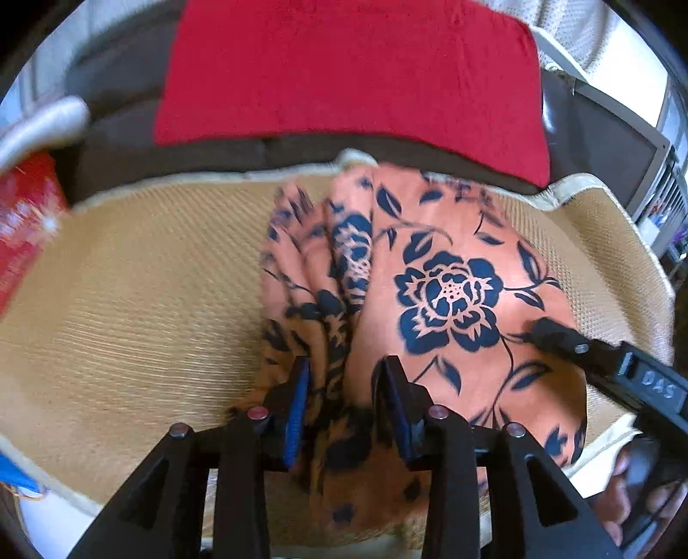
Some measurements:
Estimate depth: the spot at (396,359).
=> Roughly 4.2 in from the viewpoint.
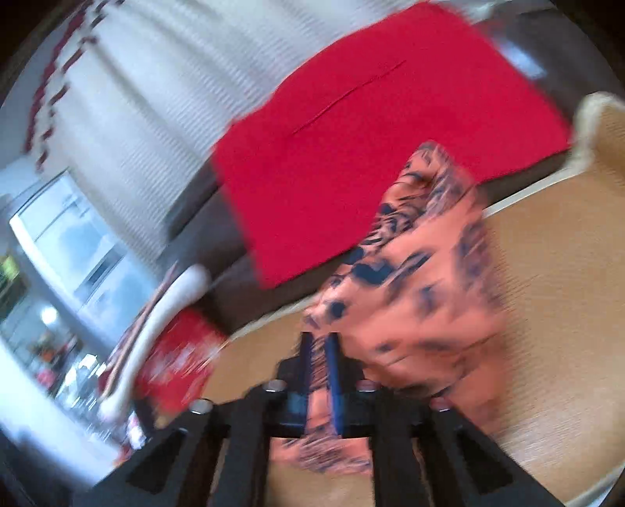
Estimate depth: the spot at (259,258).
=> Roughly 25.0 in from the viewpoint.
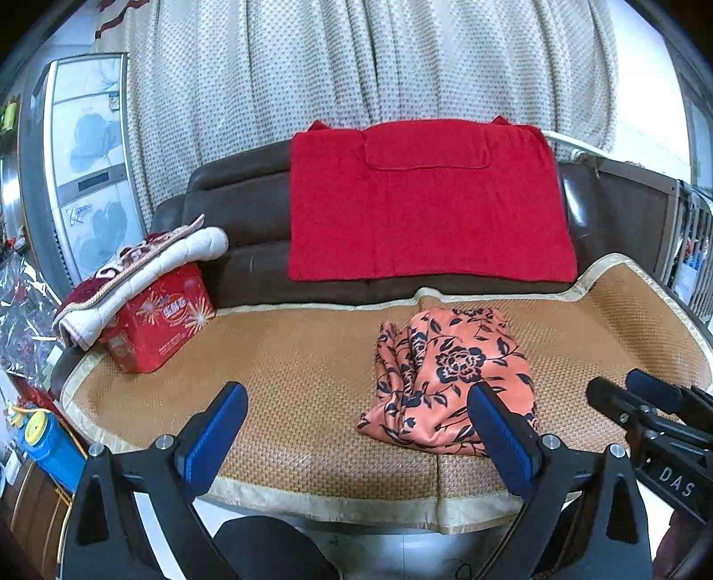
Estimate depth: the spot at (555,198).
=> Roughly 26.0 in from the viewpoint.
